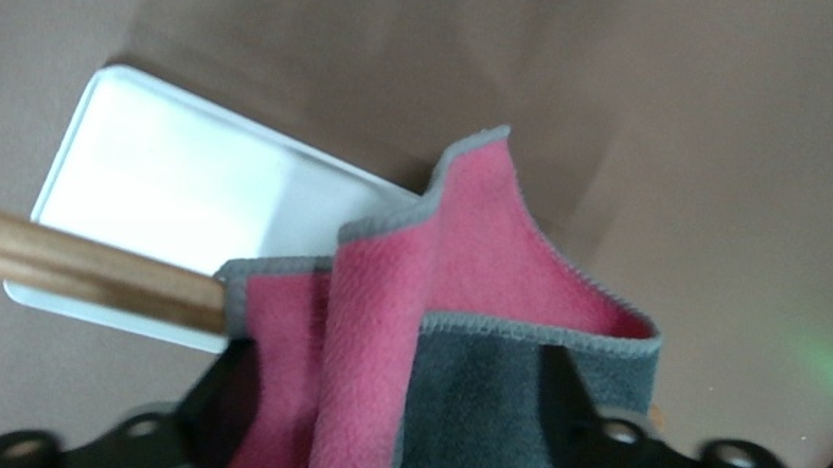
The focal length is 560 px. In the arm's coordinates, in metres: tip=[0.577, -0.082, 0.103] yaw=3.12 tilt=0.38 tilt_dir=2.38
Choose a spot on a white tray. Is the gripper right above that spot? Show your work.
White tray: at (185, 164)
Spot straight below the gripper: (398, 381)
Offset right in the picture ≈ -0.064 m
Offset up in the picture ≈ 0.043 m
Picture right, in the arm's axes = (cos(yaw), sin(yaw)) = (cos(3.12), sin(3.12)) = (-1.000, 0.022)
Picture up, in the arm's axes = (-sin(yaw), cos(yaw)) = (-0.022, -1.000)
Move = offset right × picture right + offset up × picture up = -0.064 × (-1.000, 0.022) + 0.043 × (-0.022, -1.000) = (0.063, -0.044) m
Target = tip + move = (0.577, -0.082) + (0.063, -0.044) = (0.640, -0.126) m
Length of the move = √(0.063² + (-0.044)²) = 0.077 m
Lined up (within 0.02 m)? 0.077 ≥ 0.02, so no
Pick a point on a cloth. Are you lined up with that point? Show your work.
Cloth: at (459, 294)
Spot straight below the gripper: (398, 381)
Offset right in the picture ≈ 0.026 m
Offset up in the picture ≈ 0.012 m
Picture right, in the arm's axes = (cos(yaw), sin(yaw)) = (cos(3.12), sin(3.12)) = (-1.000, 0.022)
Picture up, in the arm's axes = (-sin(yaw), cos(yaw)) = (-0.022, -1.000)
Move = offset right × picture right + offset up × picture up = 0.026 × (-1.000, 0.022) + 0.012 × (-0.022, -1.000) = (-0.026, -0.011) m
Target = tip + move = (0.577, -0.082) + (-0.026, -0.011) = (0.551, -0.093) m
Length of the move = √((-0.026)² + (-0.011)²) = 0.028 m
Lined up (within 0.02 m)? 0.028 ≥ 0.02, so no
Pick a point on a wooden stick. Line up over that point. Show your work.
Wooden stick: at (84, 267)
Spot straight below the gripper: (398, 381)
Offset right in the picture ≈ -0.074 m
Offset up in the picture ≈ 0.049 m
Picture right, in the arm's axes = (cos(yaw), sin(yaw)) = (cos(3.12), sin(3.12)) = (-1.000, 0.022)
Picture up, in the arm's axes = (-sin(yaw), cos(yaw)) = (-0.022, -1.000)
Move = offset right × picture right + offset up × picture up = -0.074 × (-1.000, 0.022) + 0.049 × (-0.022, -1.000) = (0.073, -0.051) m
Target = tip + move = (0.577, -0.082) + (0.073, -0.051) = (0.650, -0.133) m
Length of the move = √(0.073² + (-0.051)²) = 0.089 m
Already lined up (within 0.02 m)? 0.089 ≥ 0.02, so no
